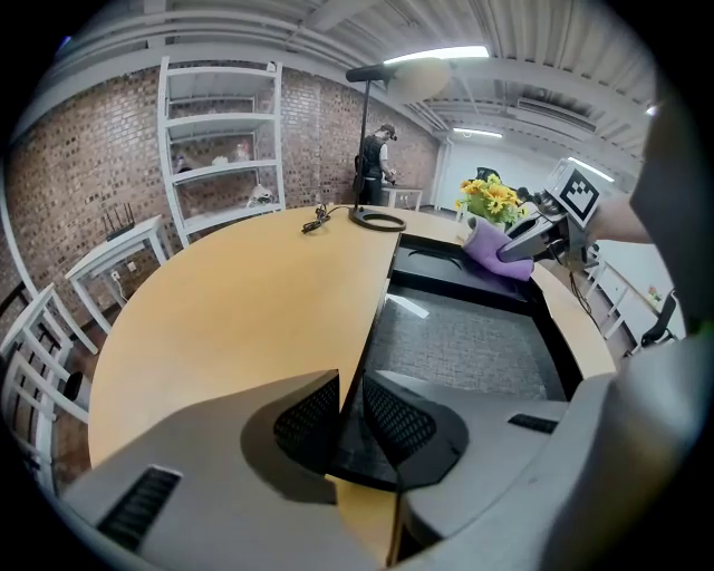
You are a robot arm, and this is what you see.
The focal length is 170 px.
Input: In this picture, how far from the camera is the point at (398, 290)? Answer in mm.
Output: 232
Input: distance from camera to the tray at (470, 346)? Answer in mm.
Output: 156
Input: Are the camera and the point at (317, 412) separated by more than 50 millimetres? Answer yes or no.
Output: yes
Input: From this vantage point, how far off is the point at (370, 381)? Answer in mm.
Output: 96
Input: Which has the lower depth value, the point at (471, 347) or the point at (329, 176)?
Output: point at (471, 347)
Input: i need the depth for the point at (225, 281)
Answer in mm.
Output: 230
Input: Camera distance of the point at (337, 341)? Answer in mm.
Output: 159
